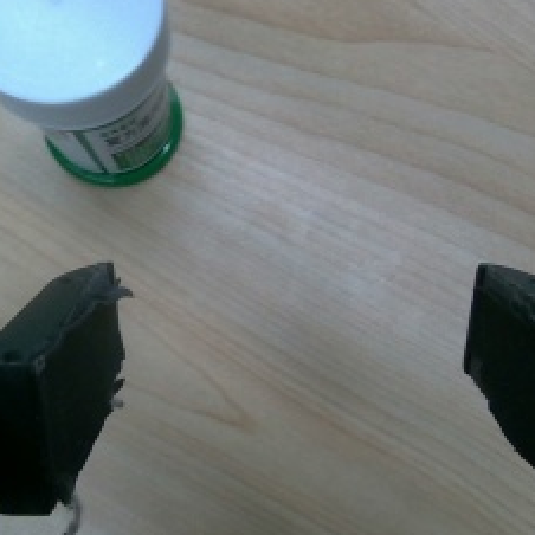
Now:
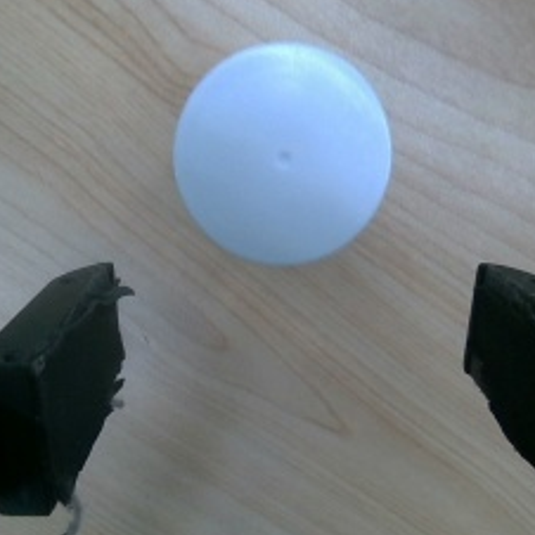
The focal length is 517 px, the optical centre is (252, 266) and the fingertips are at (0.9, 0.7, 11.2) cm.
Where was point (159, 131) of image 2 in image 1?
[7, 116]
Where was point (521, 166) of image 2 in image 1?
[365, 107]
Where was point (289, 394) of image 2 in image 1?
[174, 382]
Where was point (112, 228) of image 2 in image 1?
out of view
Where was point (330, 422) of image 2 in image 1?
[227, 413]
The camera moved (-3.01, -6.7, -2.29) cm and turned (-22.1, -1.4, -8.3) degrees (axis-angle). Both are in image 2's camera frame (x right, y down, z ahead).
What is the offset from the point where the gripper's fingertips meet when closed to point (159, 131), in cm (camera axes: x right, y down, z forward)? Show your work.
In image 1: (7, 116)
Lens distortion: small
Without the rotation = (7, 116) rotated by (22.1, 1.4, 8.3) degrees = (12, -183)
Disparity in y = -183 - 131 = -314 px
Pixels from centre = -183 - 266 = -449 px
Depth = (focal length * move down - pixels from centre * move ahead) / disparity = (517 * (-6.7) - (-449) * (-2.29)) / (-314) = (-3463.9 - 1028.21) / (-314) = -4492.11 / (-314) = 14.3 cm
Right of the camera = (x - centre x) * depth / focal length = (159 - 252) * 14.3 / 517 = -2.6 cm
Down from the camera = (y - centre y) * depth / focal length = (131 - 266) * 14.3 / 517 = -3.7 cm
From the fingertips = (right, down, depth) - fingertips = (-2.6, -3.7, 14.3) - (0.9, 0.7, 11.2) = (-3.5, -4.4, 3.1) cm
Between the fingers? no
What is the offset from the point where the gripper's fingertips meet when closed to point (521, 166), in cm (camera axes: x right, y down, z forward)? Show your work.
In image 1: (365, 107)
Lens distortion: small
Without the rotation = (365, 107) rotated by (22.1, 1.4, 8.3) degrees = (449, -131)
Disparity in y = -131 - 166 = -297 px
Pixels from centre = -131 - 266 = -397 px
Depth = (focal length * move down - pixels from centre * move ahead) / disparity = (517 * (-6.7) - (-397) * (-2.29)) / (-297) = (-3463.9 - 909.13) / (-297) = -4373.03 / (-297) = 14.7 cm
Right of the camera = (x - centre x) * depth / focal length = (521 - 252) * 14.7 / 517 = 7.6 cm
Down from the camera = (y - centre y) * depth / focal length = (166 - 266) * 14.7 / 517 = -2.8 cm
From the fingertips = (right, down, depth) - fingertips = (7.6, -2.8, 14.7) - (0.9, 0.7, 11.2) = (6.7, -3.5, 3.5) cm
Between the fingers? no
